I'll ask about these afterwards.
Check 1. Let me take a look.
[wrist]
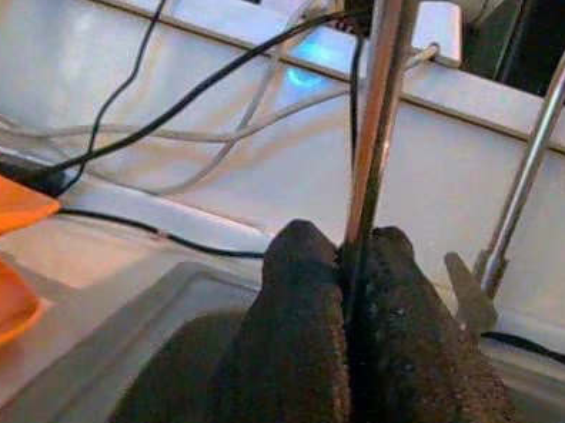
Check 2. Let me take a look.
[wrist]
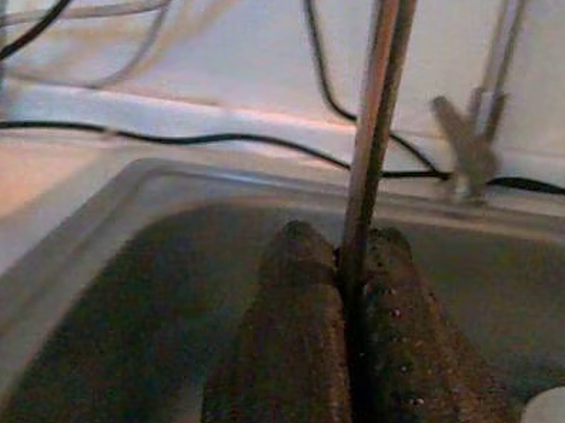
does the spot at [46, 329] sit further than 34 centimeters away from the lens nope
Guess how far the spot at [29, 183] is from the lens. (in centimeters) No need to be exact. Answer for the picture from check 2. The spot at [29, 183] sits about 37 centimeters away.
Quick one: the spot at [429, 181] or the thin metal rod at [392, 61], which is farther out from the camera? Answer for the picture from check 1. The farther one is the spot at [429, 181].
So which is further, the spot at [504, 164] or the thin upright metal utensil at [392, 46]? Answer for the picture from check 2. The more distant is the spot at [504, 164].
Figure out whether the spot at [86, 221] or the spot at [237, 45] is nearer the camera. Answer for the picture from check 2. The spot at [86, 221], I think.
